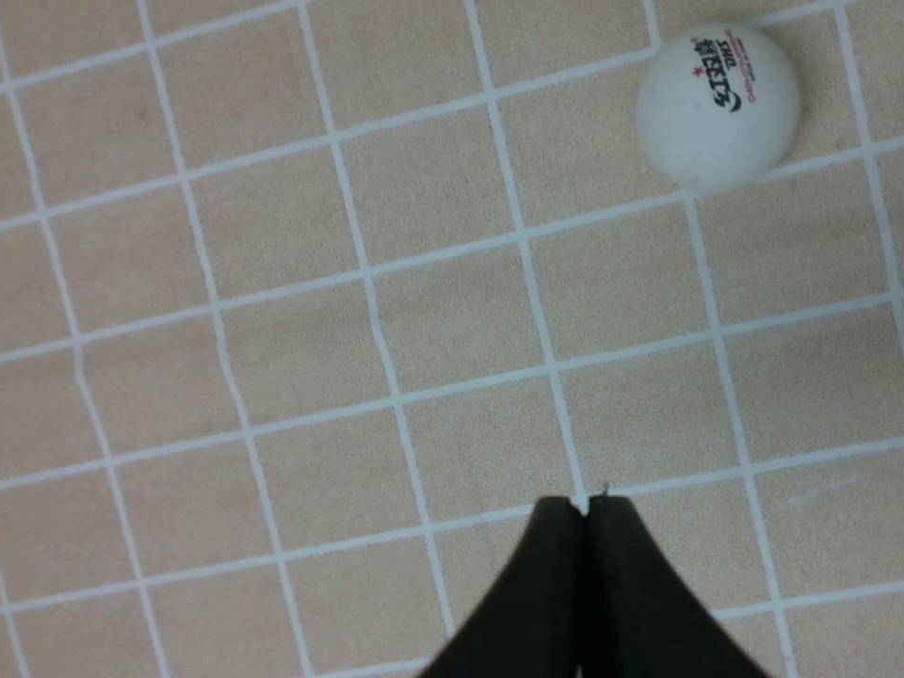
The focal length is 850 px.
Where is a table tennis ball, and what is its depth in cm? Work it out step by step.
Position in the image: (718, 95)
Edge pixels: (664, 173), (770, 40)
Span in pixels = √((770 - 664)² + (173 - 40)²) = 170 px
Physical span ≈ 3.9 cm
Depth = focal length × physical span / span in pixels = 850 × 3.9 / 170 = 19.5 cm
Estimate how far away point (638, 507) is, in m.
0.24
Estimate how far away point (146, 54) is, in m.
0.25
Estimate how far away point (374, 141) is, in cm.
24.3
